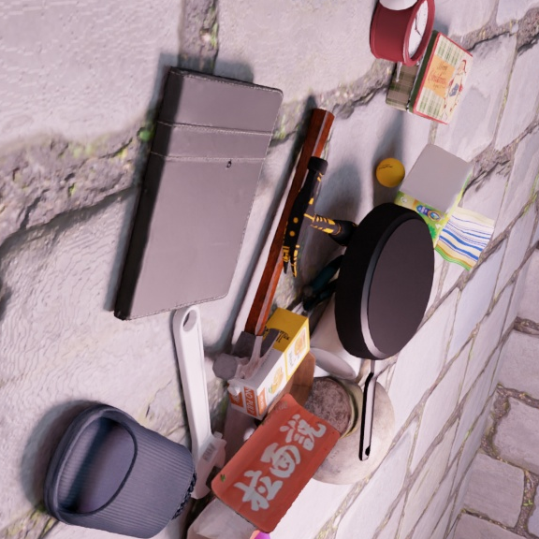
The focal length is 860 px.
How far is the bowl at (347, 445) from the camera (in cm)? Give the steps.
Edge pixels: (343, 381), (343, 485)
Actual size across the view: about 15.8 cm
Size in the image = 485 - 381 = 104 px
Depth = focal length * actual size / size in the image = 860 * 15.8 / 104 = 130.7 cm
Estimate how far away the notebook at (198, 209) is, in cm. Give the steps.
Edge pixels: (220, 76), (167, 311)
Actual size across the view: about 21.0 cm
Size in the image = sqrt((220 - 167)^2 + (311 - 76)^2) = 241 px
Depth = focal length * actual size / size in the image = 860 * 21.0 / 241 = 74.9 cm
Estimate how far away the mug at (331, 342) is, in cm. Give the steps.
Edge pixels: (315, 308), (358, 382)
Actual size across the view: about 11.5 cm
Size in the image = sqrt((358 - 315)^2 + (382 - 308)^2) = 86 px
Depth = focal length * actual size / size in the image = 860 * 11.5 / 86 = 115.0 cm
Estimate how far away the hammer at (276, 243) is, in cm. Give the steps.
Edge pixels: (326, 110), (244, 341)
Actual size across the view: about 26.4 cm
Size in the image = sqrt((326 - 244)^2 + (341 - 110)^2) = 245 px
Depth = focal length * actual size / size in the image = 860 * 26.4 / 245 = 92.7 cm
